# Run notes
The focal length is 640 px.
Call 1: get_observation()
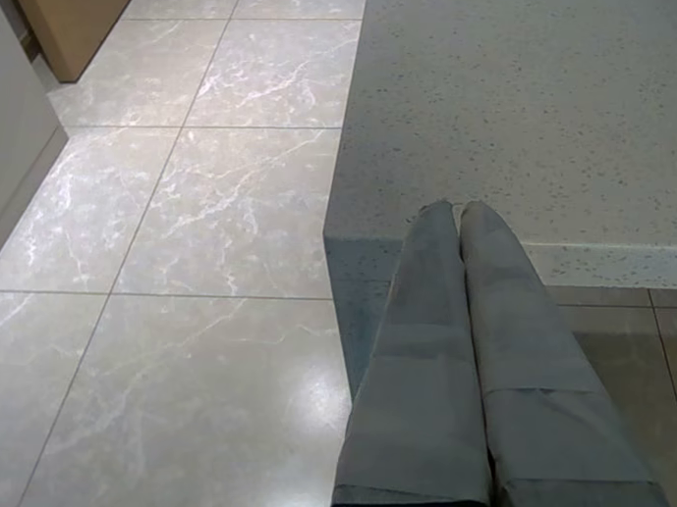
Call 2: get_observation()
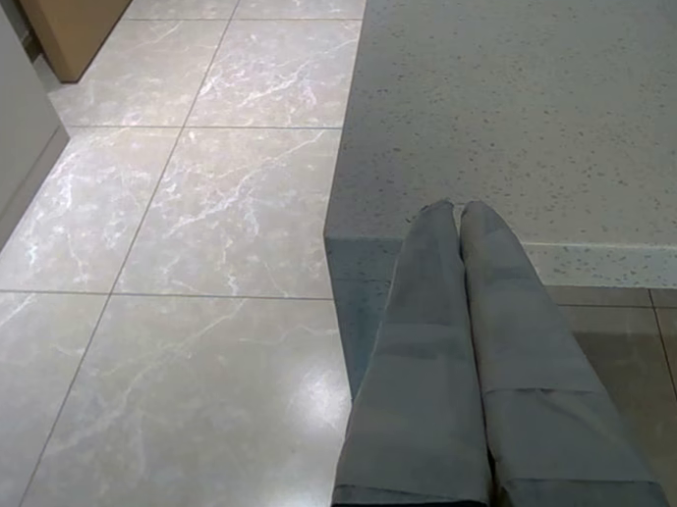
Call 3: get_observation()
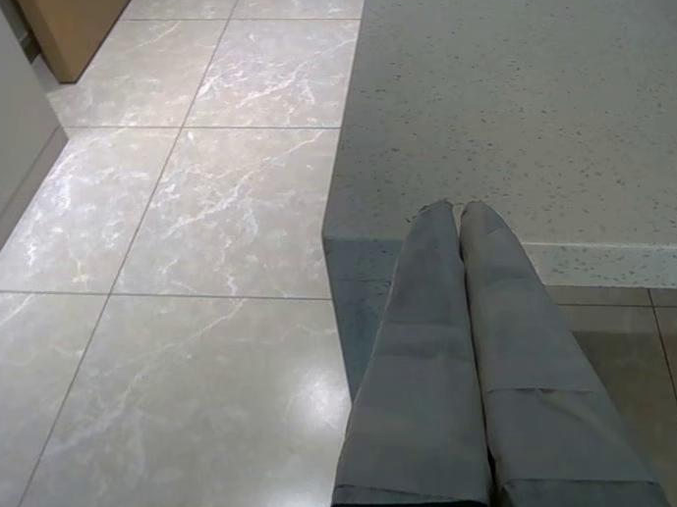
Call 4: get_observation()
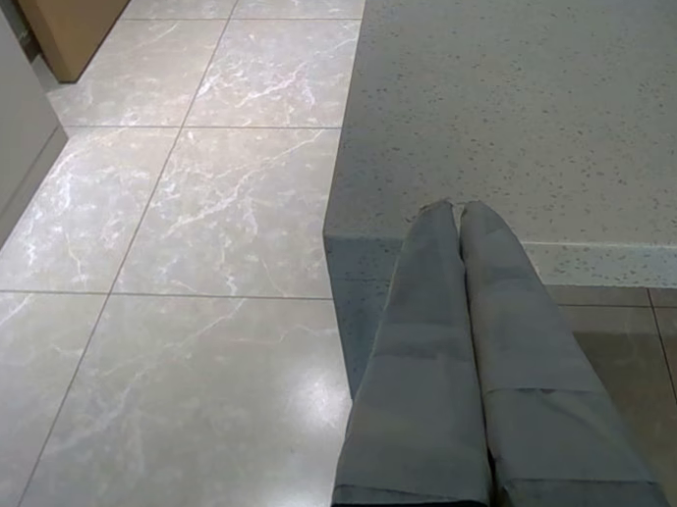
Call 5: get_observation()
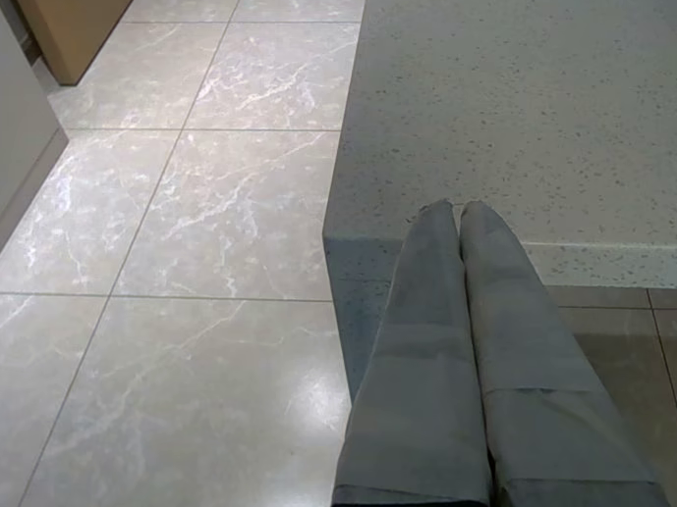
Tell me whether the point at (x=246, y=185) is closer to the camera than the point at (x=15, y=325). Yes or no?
no

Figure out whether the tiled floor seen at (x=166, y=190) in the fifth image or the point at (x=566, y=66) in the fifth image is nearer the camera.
the point at (x=566, y=66) in the fifth image

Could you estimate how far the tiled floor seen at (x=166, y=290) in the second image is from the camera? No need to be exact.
1.5 m

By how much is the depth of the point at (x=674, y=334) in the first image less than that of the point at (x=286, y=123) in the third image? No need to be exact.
0.6 m

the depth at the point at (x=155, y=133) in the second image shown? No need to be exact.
1.9 m

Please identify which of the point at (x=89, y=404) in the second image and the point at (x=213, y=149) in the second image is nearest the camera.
the point at (x=89, y=404) in the second image

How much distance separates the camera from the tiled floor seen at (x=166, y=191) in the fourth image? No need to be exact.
1.7 m

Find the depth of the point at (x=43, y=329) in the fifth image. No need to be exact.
1.4 m

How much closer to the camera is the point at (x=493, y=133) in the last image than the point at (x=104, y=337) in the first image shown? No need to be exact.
1.0 m

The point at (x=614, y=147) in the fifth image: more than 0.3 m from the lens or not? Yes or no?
yes

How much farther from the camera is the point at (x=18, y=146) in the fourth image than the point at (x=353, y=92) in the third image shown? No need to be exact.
1.2 m

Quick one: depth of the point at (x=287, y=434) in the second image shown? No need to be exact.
1.2 m

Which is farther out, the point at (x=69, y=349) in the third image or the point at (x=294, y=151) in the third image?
the point at (x=294, y=151) in the third image

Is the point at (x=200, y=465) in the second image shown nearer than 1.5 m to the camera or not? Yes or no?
yes

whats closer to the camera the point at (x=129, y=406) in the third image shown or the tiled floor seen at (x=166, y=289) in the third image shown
the point at (x=129, y=406) in the third image shown

